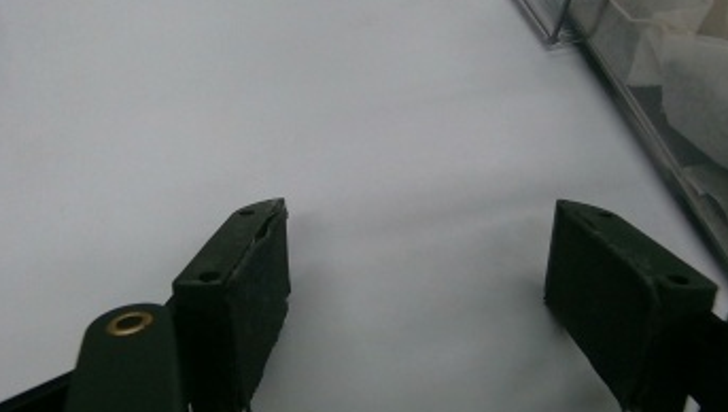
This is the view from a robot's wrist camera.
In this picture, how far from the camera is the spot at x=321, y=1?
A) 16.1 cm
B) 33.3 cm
A
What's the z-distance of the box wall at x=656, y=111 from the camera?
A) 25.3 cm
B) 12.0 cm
B
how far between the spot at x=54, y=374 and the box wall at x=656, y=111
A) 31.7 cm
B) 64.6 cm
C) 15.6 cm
C
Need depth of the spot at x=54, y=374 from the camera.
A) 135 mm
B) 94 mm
B
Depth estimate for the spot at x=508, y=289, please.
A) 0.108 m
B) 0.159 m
A
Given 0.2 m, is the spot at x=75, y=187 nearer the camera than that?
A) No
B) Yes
B
